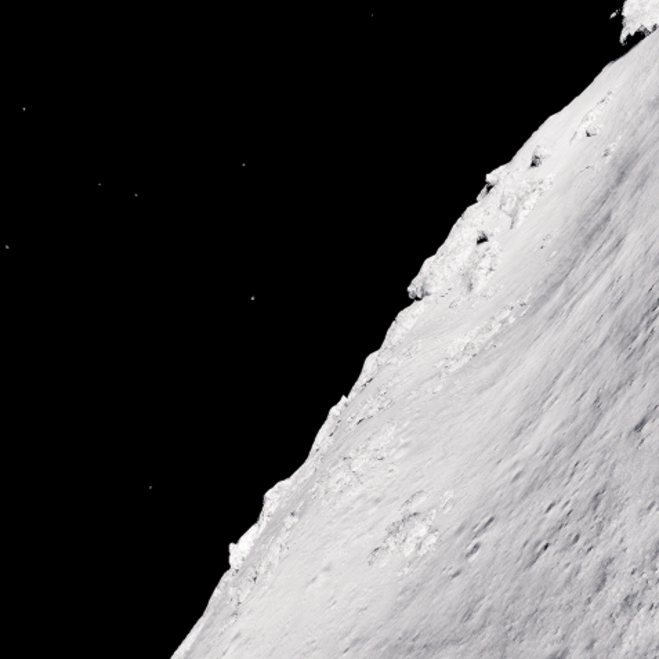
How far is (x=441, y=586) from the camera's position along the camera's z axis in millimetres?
15018

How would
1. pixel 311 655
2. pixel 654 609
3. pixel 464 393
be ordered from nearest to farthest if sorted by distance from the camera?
pixel 654 609, pixel 311 655, pixel 464 393

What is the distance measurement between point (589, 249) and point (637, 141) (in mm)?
23050

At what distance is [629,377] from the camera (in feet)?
46.1

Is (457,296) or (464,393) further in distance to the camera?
(457,296)

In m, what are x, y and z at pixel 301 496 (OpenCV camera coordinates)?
(-2.30, 14.90, 38.59)

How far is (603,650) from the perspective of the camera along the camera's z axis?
25.3 feet

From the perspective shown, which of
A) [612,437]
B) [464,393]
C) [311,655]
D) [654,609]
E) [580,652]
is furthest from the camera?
[464,393]

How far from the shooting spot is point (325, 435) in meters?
52.5

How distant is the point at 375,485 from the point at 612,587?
2008 centimetres

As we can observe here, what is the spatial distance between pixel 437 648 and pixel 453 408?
1687 cm

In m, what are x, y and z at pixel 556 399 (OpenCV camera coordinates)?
(9.72, 3.03, 18.19)

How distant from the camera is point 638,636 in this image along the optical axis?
23.9ft

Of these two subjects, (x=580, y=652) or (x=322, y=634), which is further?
(x=322, y=634)

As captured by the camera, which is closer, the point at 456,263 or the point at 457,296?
the point at 457,296

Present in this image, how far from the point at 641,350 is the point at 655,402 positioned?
3425 millimetres

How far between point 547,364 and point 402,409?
14819mm

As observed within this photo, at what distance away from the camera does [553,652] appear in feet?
28.6

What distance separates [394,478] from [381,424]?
9343mm

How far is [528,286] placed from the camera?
132 ft

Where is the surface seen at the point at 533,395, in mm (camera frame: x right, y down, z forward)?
(9964, 3246, 20716)

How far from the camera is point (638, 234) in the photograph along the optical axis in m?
23.4

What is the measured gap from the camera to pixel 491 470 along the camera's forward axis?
61.1ft
